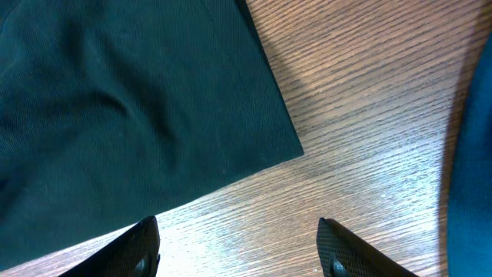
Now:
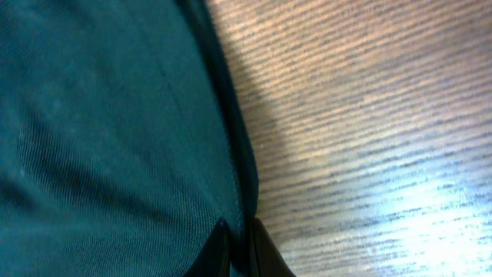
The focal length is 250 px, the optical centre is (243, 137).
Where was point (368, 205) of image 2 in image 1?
[342, 106]
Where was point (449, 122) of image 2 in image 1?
[385, 43]
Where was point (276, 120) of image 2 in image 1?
[276, 55]
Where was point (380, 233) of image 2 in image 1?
[352, 124]
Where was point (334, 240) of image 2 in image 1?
[323, 133]
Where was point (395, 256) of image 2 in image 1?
[363, 139]
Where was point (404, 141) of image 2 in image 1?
[359, 59]
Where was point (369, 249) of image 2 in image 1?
[346, 136]
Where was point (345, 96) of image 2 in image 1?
[319, 34]
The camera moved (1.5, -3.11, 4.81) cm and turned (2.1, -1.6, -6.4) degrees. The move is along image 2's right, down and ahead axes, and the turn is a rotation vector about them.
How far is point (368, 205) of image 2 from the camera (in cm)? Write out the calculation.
Match in image 1: (342, 106)
Lens distortion: small
Without the rotation = (342, 106) rotated by (-2.1, 1.6, 6.4) degrees = (352, 127)
Shift in y = 127 − 205 = -78 px
Pixels from centre = 127 − 137 = -10 px
Depth = (focal length × move down − pixels from centre × move ahead) / shift = (250 × (-3.11) − (-10) × 4.81) / (-78) = (-777.5 − (-48.1)) / (-78) = -729.4 / (-78) = 9.4 cm
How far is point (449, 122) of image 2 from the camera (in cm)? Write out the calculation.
Match in image 1: (385, 43)
Lens distortion: small
Without the rotation = (385, 43) rotated by (-2.1, 1.6, 6.4) degrees = (402, 69)
Shift in y = 69 − 122 = -53 px
Pixels from centre = 69 − 137 = -68 px
Depth = (focal length × move down − pixels from centre × move ahead) / shift = (250 × (-3.11) − (-68) × 4.81) / (-53) = (-777.5 − (-327.08)) / (-53) = -450.42 / (-53) = 8.5 cm
